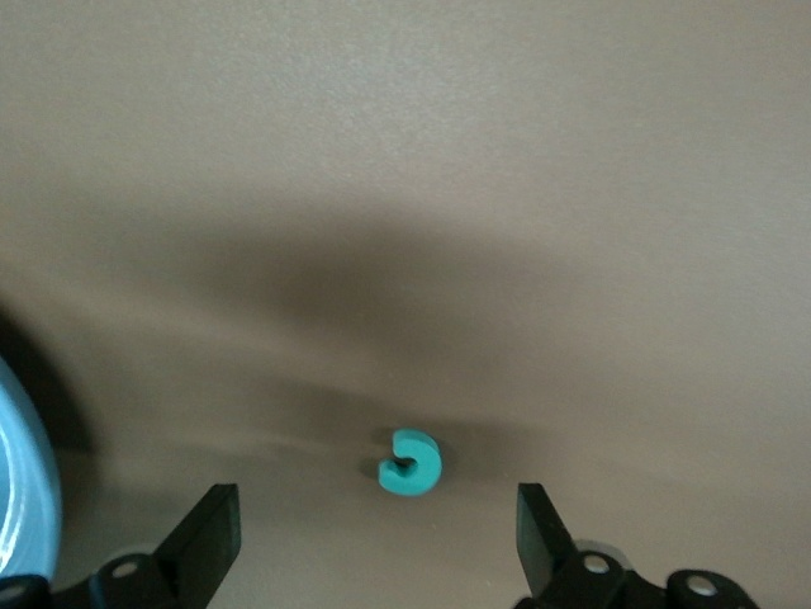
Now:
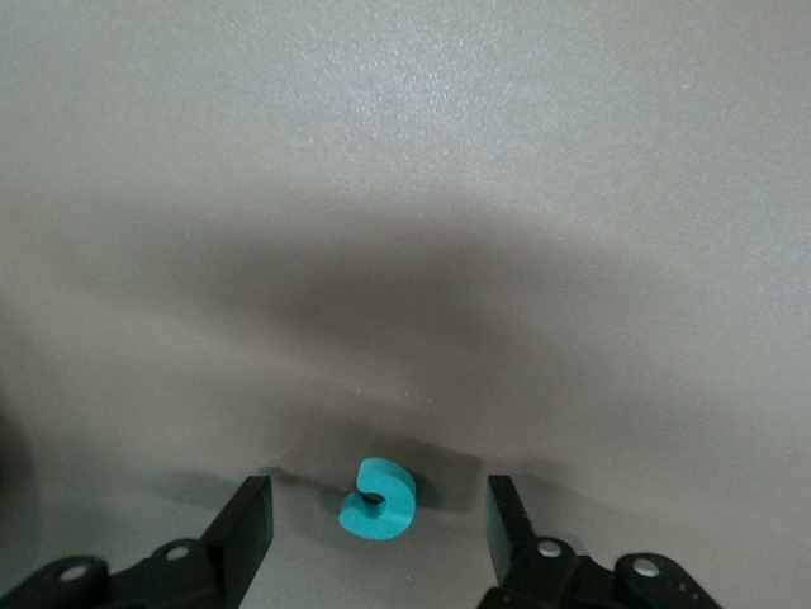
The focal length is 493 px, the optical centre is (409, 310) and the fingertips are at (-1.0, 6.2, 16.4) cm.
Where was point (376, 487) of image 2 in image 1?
[409, 453]
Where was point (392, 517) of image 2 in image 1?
[423, 475]
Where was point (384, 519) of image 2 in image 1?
[416, 478]
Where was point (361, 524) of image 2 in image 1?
[397, 483]
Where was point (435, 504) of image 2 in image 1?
[456, 462]
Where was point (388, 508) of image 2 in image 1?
[419, 468]
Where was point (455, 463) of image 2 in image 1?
[470, 430]
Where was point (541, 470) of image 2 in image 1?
[538, 433]
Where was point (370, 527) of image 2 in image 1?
[404, 485]
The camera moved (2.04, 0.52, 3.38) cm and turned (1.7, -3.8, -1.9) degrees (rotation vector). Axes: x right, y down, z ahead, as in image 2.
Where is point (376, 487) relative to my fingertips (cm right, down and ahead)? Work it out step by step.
In image 1: (409, 453)
Lens distortion: small
Corrected for the turn = (409, 453) rotated by (-1.7, 3.8, 1.9) degrees = (437, 470)
Parallax in x = 437 − 376 = 61 px
Pixels from centre = 437 − 409 = 28 px
Depth = (focal length × move right − pixels from centre × move ahead) / parallax = (493 × 2.04 − 28 × 3.38) / 61 = (1005.72 − 94.64) / 61 = 911.08 / 61 = 14.9 cm
Right of the camera = (x − centre x) × depth / focal length = (376 − 409) × 14.9 / 493 = -1.0 cm
Down from the camera = (y − centre y) × depth / focal length = (487 − 310) × 14.9 / 493 = 5.3 cm
Offset = (right, down, depth) − fingertips = (-1.0, 5.3, 14.9) − (-1.0, 6.2, 16.4) = (0.0, -0.9, -1.5) cm
Would the fingertips close on that exact spot? yes
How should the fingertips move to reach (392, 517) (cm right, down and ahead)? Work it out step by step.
In image 1: (423, 475)
Lens distortion: small
Corrected for the turn = (423, 475) rotated by (-1.7, 3.8, 1.9) degrees = (450, 493)
Parallax in x = 450 − 392 = 58 px
Pixels from centre = 450 − 409 = 41 px
Depth = (focal length × move right − pixels from centre × move ahead) / parallax = (493 × 2.04 − 41 × 3.38) / 58 = (1005.72 − 138.58) / 58 = 867.14 / 58 = 15.0 cm
Right of the camera = (x − centre x) × depth / focal length = (392 − 409) × 15.0 / 493 = -0.5 cm
Down from the camera = (y − centre y) × depth / focal length = (517 − 310) × 15.0 / 493 = 6.3 cm
Offset = (right, down, depth) − fingertips = (-0.5, 6.3, 15.0) − (-1.0, 6.2, 16.4) = (0.5, 0.1, -1.4) cm
Would the fingertips close on that exact spot? yes
